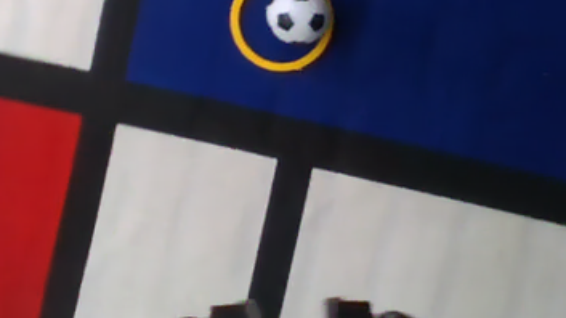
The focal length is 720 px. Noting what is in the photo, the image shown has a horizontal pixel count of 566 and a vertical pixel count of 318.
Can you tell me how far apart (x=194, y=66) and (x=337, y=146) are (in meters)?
0.097

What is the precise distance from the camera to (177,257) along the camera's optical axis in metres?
0.438

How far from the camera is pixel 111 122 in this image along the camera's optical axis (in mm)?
434

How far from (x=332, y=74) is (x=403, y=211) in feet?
0.297

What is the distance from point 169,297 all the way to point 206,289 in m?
0.023

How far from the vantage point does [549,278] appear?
16.78 inches

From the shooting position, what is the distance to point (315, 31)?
15.57 inches

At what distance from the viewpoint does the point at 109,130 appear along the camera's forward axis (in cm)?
43.5

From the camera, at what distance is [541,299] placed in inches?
16.83

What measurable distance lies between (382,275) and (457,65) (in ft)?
0.432

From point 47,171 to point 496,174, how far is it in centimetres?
26.6

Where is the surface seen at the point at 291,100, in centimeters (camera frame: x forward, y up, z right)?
(42.7, 3.5, 0.5)

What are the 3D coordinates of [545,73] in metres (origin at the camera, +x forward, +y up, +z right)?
(0.417, 0.050, 0.154)

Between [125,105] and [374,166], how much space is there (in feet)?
0.499

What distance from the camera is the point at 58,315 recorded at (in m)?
0.445

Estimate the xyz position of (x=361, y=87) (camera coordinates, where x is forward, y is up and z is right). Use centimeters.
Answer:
(42.4, 4.2, 4.6)

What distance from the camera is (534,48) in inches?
16.38

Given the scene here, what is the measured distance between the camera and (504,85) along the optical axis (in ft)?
1.374
